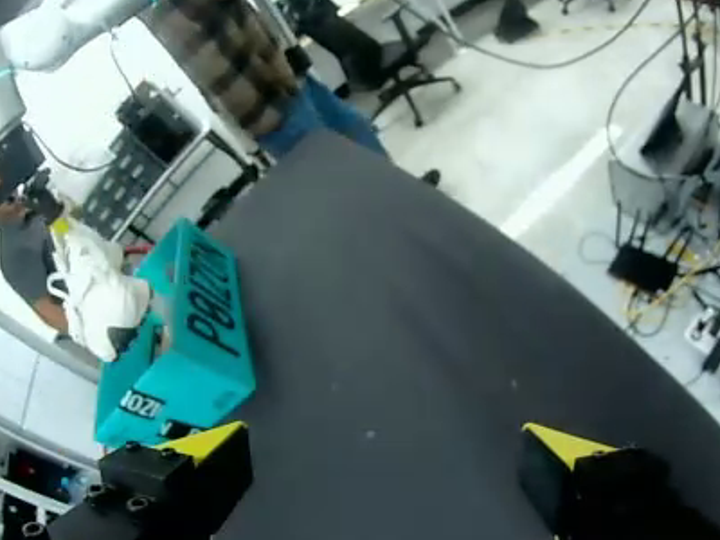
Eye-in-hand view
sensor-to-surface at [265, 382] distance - 55 cm
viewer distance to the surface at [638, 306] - 84 cm
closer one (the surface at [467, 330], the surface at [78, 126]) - The surface at [467, 330]
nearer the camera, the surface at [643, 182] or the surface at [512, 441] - The surface at [512, 441]
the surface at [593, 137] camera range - 140 cm
